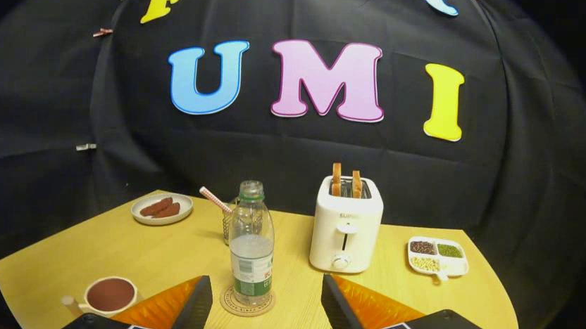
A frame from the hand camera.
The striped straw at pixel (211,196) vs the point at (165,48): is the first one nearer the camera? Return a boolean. true
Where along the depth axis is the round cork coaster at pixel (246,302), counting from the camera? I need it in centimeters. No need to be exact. 26cm
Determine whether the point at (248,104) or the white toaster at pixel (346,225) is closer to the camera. the white toaster at pixel (346,225)
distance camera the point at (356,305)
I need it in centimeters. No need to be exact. 10cm
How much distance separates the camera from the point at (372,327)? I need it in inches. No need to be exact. 3in
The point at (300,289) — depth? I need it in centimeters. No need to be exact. 32cm
